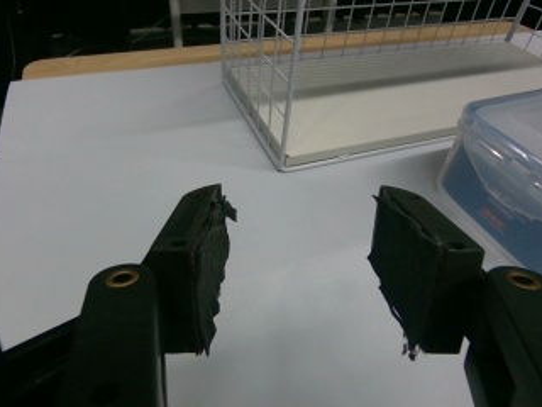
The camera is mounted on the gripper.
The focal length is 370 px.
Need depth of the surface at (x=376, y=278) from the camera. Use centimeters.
~22.5 centimeters.
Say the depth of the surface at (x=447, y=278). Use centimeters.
~7.4 centimeters.
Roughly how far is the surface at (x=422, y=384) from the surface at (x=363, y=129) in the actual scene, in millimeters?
~205 millimeters.
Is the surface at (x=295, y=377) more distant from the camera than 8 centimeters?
Yes.
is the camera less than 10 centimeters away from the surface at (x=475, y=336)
Yes.
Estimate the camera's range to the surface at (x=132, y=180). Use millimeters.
~274 millimeters.
